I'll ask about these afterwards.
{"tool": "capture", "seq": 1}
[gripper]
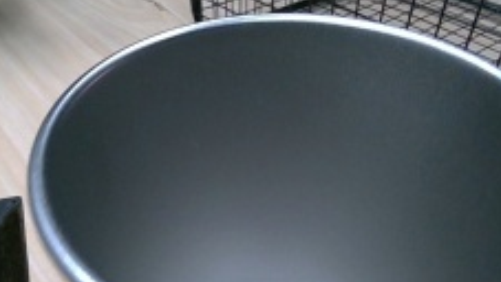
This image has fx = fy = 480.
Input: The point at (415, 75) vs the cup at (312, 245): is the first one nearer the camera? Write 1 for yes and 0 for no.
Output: 1
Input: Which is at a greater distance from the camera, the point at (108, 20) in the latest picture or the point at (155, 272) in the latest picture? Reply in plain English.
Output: Seen from the camera, of the point at (108, 20) in the latest picture and the point at (155, 272) in the latest picture the further one is the point at (108, 20) in the latest picture.
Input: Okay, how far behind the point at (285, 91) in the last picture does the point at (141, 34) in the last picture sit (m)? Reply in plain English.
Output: The range offset of the point at (141, 34) in the last picture beyond the point at (285, 91) in the last picture is 0.229 m.
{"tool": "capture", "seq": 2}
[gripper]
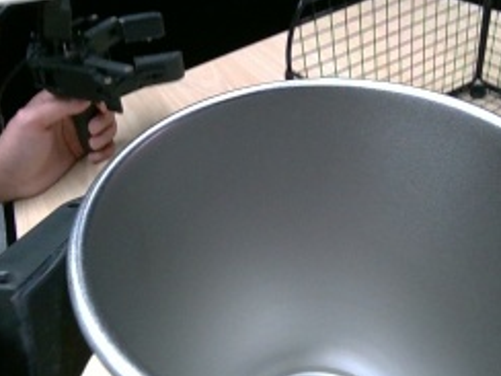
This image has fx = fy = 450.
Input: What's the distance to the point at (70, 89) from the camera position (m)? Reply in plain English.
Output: The camera is separated from the point at (70, 89) by 0.375 m.
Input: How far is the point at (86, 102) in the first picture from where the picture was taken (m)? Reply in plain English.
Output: From where the picture was taken, the point at (86, 102) in the first picture is about 0.091 m away.
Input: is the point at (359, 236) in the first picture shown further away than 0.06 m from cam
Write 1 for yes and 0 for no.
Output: 1
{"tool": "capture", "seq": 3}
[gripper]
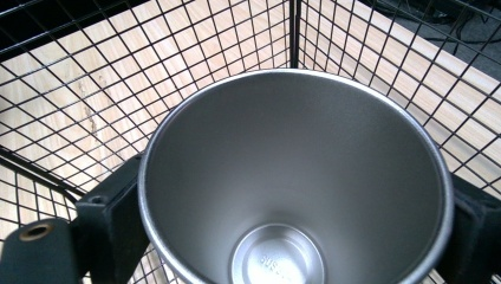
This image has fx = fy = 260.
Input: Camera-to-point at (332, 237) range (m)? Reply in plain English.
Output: The photo places the point at (332, 237) at a depth of 0.107 m.
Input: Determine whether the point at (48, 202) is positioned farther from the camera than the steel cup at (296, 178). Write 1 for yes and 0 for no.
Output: 1
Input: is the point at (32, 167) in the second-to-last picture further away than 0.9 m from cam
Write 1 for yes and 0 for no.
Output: 0
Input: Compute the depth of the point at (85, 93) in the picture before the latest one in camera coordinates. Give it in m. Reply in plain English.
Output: The depth of the point at (85, 93) in the picture before the latest one is 0.371 m.
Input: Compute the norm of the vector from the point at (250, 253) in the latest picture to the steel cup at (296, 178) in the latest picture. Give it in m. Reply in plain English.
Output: The estimated distance from the steel cup at (296, 178) in the latest picture to the point at (250, 253) in the latest picture is 0.041 m.
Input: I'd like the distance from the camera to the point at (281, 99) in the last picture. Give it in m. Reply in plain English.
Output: The point at (281, 99) in the last picture has a depth from the camera of 0.094 m.
